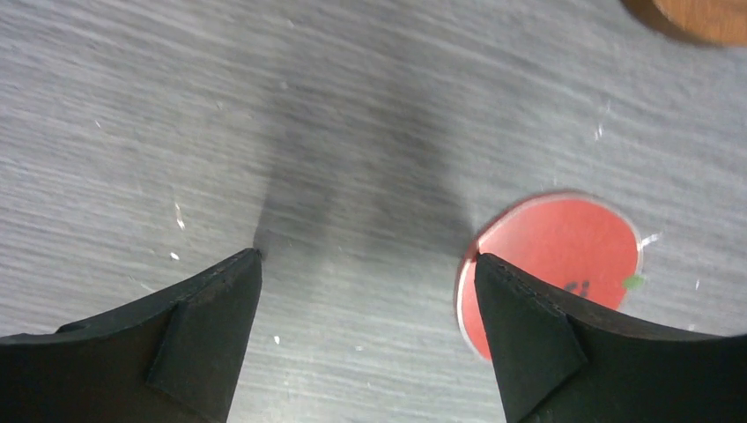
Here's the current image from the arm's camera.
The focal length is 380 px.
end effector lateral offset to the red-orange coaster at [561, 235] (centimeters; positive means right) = 8.1
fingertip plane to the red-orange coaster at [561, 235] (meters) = 0.012
